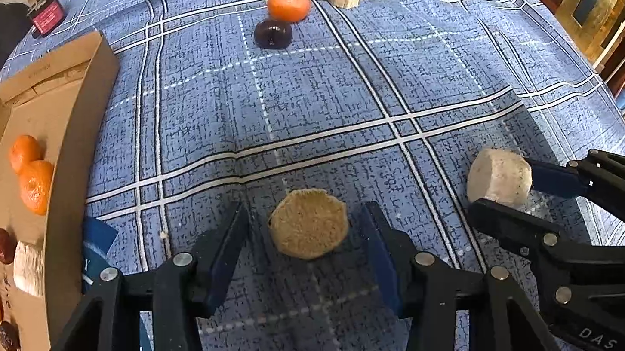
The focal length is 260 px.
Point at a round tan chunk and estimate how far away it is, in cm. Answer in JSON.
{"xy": [309, 224], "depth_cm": 10.2}
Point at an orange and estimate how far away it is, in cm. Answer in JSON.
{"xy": [289, 2], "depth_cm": 18.2}
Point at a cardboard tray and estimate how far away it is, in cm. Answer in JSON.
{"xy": [81, 65], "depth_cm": 16.5}
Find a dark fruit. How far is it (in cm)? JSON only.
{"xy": [273, 34], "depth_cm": 17.3}
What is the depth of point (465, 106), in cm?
15.9
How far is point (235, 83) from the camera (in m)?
0.167
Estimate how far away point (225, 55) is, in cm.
18.0
